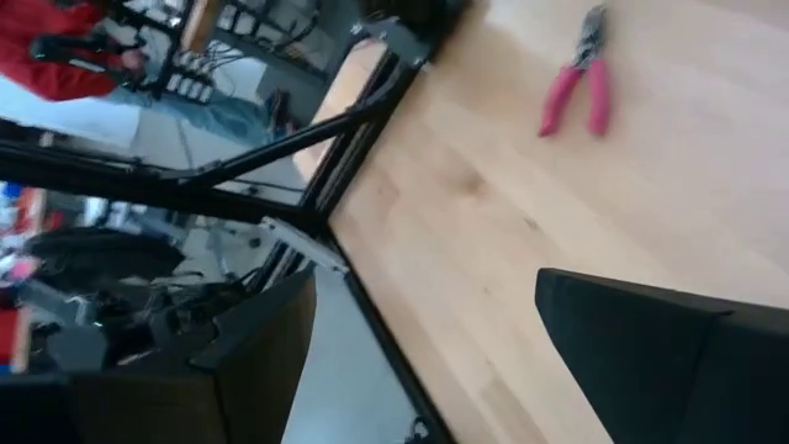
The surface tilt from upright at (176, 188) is 1 degree.
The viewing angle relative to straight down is 45 degrees.
